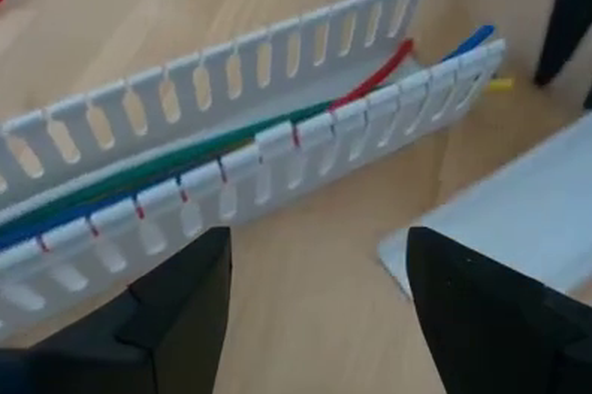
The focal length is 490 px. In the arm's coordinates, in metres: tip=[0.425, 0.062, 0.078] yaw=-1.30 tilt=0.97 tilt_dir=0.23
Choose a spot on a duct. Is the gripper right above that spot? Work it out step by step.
Duct: at (145, 141)
Where the gripper would land: (299, 343)
Gap right in the picture ≈ -0.062 m
Gap up in the picture ≈ 0.076 m
Picture right, in the arm's axes = (cos(yaw), sin(yaw)) = (cos(-1.30), sin(-1.30)) = (0.267, -0.964)
Picture up, in the arm's axes = (-sin(yaw), cos(yaw)) = (0.964, 0.267)
Move = gap right × picture right + gap up × picture up = -0.062 × (0.267, -0.964) + 0.076 × (0.964, 0.267) = (0.057, 0.080) m
Goal = tip + move = (0.425, 0.062) + (0.057, 0.080) = (0.482, 0.142) m
Distance to move = √(0.057² + 0.080²) = 0.098 m
Lined up (within 0.02 m)? 0.098 ≥ 0.02, so no
